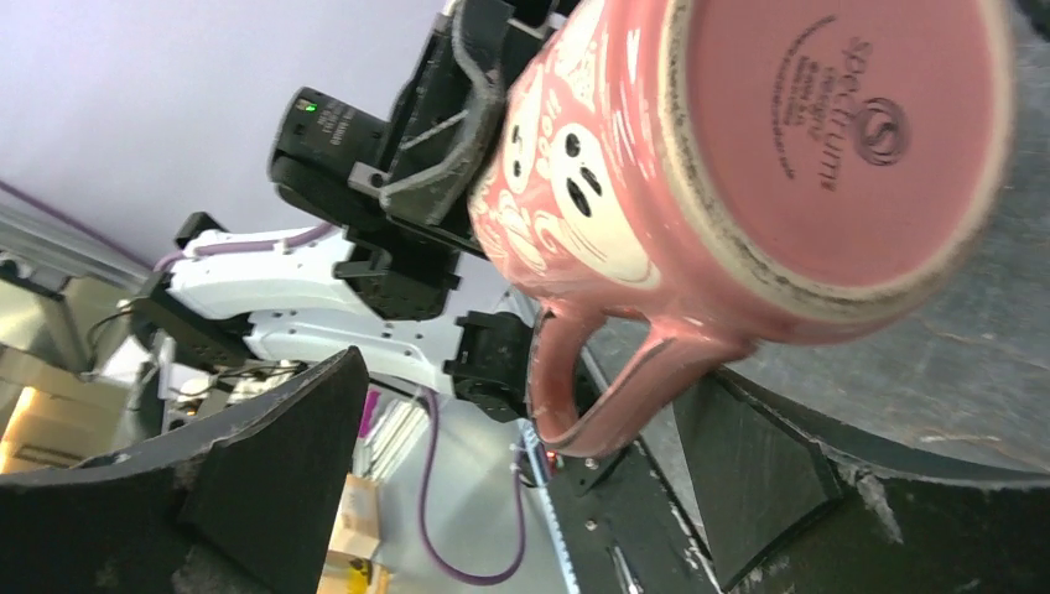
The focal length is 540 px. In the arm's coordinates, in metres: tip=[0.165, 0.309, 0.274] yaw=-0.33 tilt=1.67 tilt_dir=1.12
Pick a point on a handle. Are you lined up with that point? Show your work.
Handle: pixel (687, 347)
Spot straight below the gripper: (551, 376)
Offset right in the image ≈ 0.049 m
Offset up in the image ≈ -0.028 m (measured in the arm's xy plane; from this camera angle, the point appears above the landing spot)
Image right, in the arm's axes = (cos(yaw), sin(yaw)) = (cos(-0.33), sin(-0.33)) = (0.946, -0.324)
Image up, in the arm's axes = (-sin(yaw), cos(yaw)) = (0.324, 0.946)
Move = offset right × image right + offset up × image up = 0.049 × (0.946, -0.324) + (-0.028) × (0.324, 0.946) = (0.037, -0.042) m
Target = tip + move = (0.165, 0.309) + (0.037, -0.042) = (0.202, 0.267) m
Distance to move = √(0.037² + (-0.042)²) = 0.056 m
Lined up (within 0.02 m)? 0.056 ≥ 0.02, so no
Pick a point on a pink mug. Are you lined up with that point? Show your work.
Pink mug: pixel (742, 178)
Spot straight below the gripper: (551, 376)
Offset right in the image ≈ 0.078 m
Offset up in the image ≈ -0.027 m (measured in the arm's xy plane; from this camera angle, the point appears above the landing spot)
Image right, in the arm's axes = (cos(yaw), sin(yaw)) = (cos(-0.33), sin(-0.33)) = (0.946, -0.324)
Image up, in the arm's axes = (-sin(yaw), cos(yaw)) = (0.324, 0.946)
Move = offset right × image right + offset up × image up = 0.078 × (0.946, -0.324) + (-0.027) × (0.324, 0.946) = (0.065, -0.051) m
Target = tip + move = (0.165, 0.309) + (0.065, -0.051) = (0.230, 0.258) m
Distance to move = √(0.065² + (-0.051)²) = 0.083 m
Lined up (within 0.02 m)? 0.083 ≥ 0.02, so no
